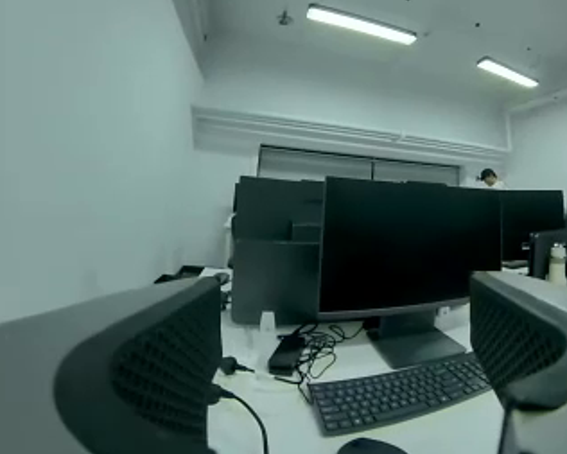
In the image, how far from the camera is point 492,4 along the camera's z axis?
1740mm

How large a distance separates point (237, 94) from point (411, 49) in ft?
8.452

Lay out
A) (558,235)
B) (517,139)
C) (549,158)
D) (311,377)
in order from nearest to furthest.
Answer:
(311,377) < (558,235) < (549,158) < (517,139)

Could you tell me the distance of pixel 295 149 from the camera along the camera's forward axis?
394.4cm

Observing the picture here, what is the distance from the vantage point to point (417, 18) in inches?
92.28

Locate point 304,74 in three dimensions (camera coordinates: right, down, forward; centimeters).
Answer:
(21.0, -212.0, 342.2)

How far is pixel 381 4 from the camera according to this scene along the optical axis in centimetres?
226.0

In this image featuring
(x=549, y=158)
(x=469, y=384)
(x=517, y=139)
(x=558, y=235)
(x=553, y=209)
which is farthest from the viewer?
(x=517, y=139)

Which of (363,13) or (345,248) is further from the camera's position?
(363,13)

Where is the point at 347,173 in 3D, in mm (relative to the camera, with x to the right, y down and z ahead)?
(966, -811, 4068)

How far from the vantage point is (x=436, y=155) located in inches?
145.56

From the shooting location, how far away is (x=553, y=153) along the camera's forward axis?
2850 mm

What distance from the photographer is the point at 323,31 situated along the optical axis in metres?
2.965

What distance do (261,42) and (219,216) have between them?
2.512 metres

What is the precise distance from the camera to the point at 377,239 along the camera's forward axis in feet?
2.044

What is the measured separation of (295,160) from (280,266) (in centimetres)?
335.6

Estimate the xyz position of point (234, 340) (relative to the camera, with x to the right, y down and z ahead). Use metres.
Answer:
(-0.132, 0.292, 0.735)

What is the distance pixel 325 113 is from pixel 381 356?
3.441 m

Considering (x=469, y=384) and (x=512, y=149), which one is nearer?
(x=469, y=384)

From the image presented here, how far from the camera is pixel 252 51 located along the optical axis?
10.964 feet

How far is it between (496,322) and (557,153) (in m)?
5.081

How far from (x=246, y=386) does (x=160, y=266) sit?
8.040 ft

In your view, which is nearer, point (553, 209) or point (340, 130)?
point (553, 209)
